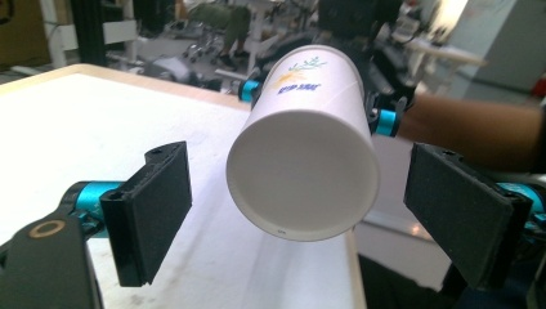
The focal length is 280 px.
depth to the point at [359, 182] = 9.9 cm.
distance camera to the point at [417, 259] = 109.0 cm.
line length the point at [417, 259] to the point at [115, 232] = 125.1 cm.
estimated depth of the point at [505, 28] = 343.9 cm.
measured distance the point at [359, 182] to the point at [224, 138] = 34.2 cm.
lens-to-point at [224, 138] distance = 42.3 cm.
